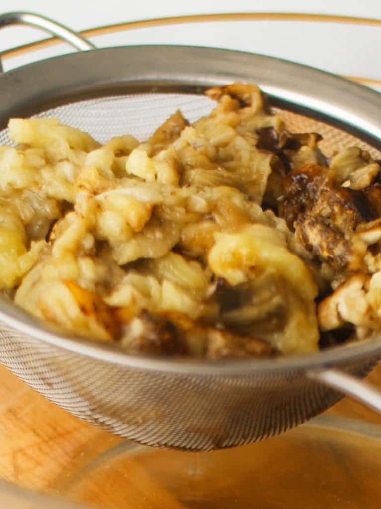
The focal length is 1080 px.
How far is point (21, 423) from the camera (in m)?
0.603
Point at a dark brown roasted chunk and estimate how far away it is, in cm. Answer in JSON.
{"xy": [330, 242], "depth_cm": 47.0}
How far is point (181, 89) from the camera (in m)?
0.621
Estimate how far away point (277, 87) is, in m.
0.608
